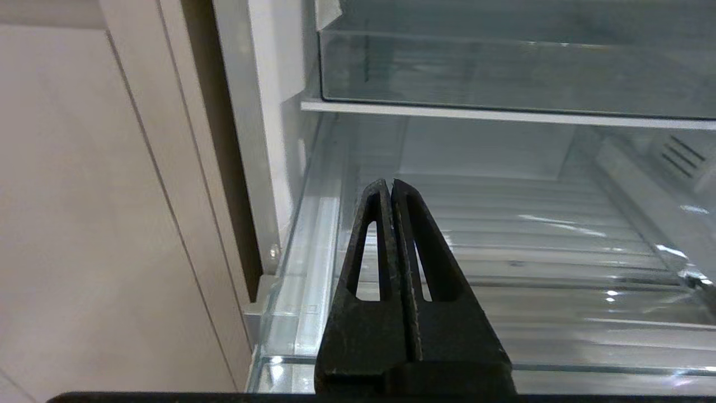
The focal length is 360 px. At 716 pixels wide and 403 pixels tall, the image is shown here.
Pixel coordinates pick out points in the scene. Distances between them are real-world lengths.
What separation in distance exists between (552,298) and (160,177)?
45.8 centimetres

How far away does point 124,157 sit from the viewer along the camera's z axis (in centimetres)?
38.4

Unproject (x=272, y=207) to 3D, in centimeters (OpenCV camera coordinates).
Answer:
(-9.7, 0.6, 39.6)

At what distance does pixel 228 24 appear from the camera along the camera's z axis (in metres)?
0.28

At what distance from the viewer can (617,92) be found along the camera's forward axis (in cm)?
32.0

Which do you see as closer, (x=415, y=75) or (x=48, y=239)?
(x=415, y=75)

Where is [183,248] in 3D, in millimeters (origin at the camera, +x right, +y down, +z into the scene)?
(-232, 61, 467)

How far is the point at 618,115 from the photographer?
1.091ft

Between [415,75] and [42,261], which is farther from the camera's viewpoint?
[42,261]

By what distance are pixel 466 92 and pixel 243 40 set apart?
197mm

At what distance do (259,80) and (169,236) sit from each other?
0.26m

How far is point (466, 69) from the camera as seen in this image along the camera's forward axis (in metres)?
0.31

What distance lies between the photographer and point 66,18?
303mm

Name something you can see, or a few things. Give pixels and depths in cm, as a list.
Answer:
- pulled-out fridge drawer (503, 262): 42.7 cm

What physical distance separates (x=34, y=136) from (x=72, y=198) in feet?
0.27

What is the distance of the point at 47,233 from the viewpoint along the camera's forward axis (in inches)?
18.11

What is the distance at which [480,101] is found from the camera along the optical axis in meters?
0.33
